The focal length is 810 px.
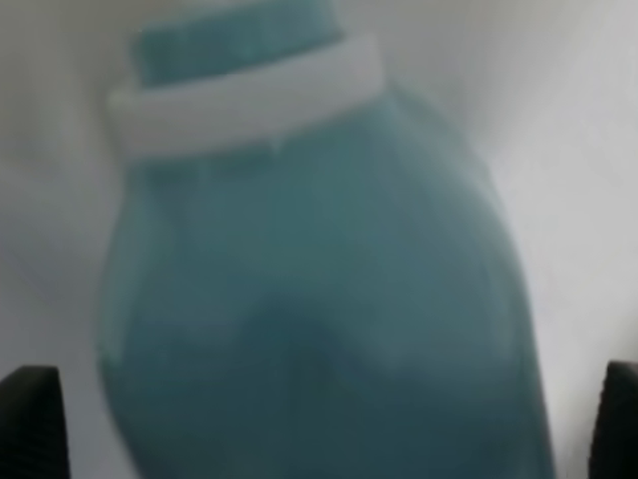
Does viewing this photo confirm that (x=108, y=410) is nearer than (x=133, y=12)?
No

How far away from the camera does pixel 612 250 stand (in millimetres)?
168

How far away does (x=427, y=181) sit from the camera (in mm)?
159

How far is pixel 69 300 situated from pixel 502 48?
0.330 feet

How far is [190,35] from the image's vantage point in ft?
0.490

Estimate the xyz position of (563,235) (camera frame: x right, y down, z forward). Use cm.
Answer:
(5.0, -0.1, 16.7)

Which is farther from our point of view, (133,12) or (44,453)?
(133,12)

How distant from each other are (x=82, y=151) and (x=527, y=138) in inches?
3.43

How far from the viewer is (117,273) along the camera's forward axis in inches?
6.47

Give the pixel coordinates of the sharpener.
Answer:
(325,303)

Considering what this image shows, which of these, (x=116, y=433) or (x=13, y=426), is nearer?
(x=13, y=426)

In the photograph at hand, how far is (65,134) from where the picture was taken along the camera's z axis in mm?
157

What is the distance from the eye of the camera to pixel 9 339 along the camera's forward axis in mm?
172

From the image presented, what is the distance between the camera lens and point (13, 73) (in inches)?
5.99

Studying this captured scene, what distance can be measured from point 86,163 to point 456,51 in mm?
75

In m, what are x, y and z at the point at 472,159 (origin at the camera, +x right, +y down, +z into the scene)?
(0.031, -0.016, 0.160)

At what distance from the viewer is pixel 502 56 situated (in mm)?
153
